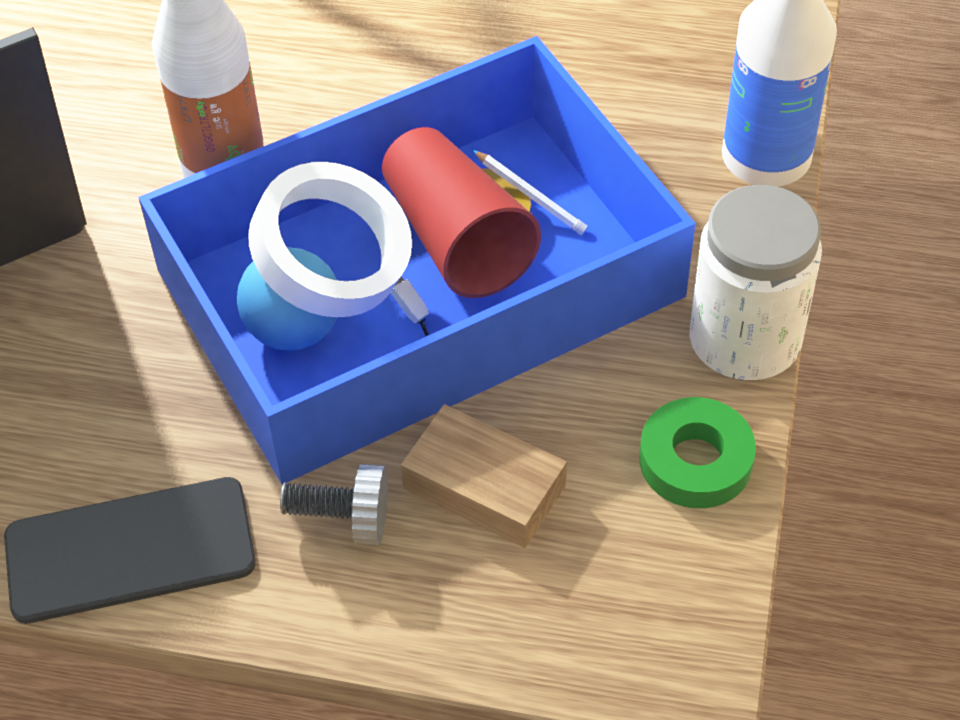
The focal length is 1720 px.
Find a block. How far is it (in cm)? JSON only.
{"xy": [484, 475], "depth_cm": 104.0}
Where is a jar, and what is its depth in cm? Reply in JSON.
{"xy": [755, 282], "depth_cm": 103.2}
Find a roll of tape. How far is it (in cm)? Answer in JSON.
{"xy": [690, 477], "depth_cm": 104.6}
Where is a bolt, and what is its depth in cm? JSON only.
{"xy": [345, 502], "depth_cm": 102.6}
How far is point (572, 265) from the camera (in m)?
1.168
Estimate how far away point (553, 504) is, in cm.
105.8
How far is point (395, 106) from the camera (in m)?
1.169
